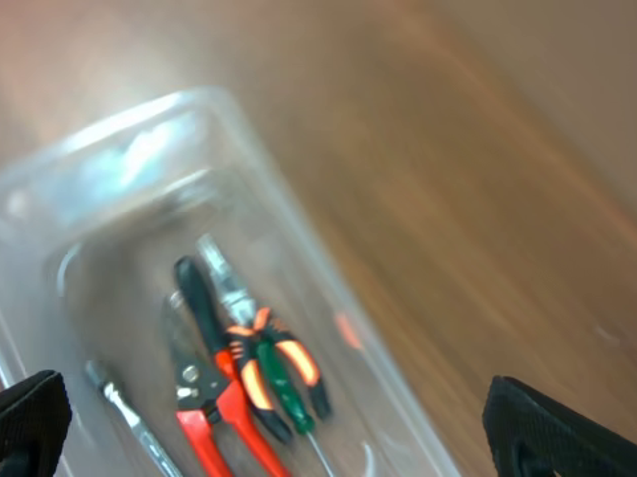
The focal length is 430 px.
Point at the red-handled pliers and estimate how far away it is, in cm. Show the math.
Position in the image: (210, 395)
Edge pixels: (177, 414), (237, 381)
Span in the image = sqrt((237 - 177)^2 + (414 - 381)^2) = 68 px
Real span: about 5.0 cm
Distance from the camera = focal length * real span / span in the image = 430 * 5.0 / 68 = 31.6 cm
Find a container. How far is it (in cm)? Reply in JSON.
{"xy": [69, 232], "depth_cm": 34.5}
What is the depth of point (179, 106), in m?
0.28
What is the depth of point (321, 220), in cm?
37.2
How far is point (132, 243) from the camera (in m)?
0.35
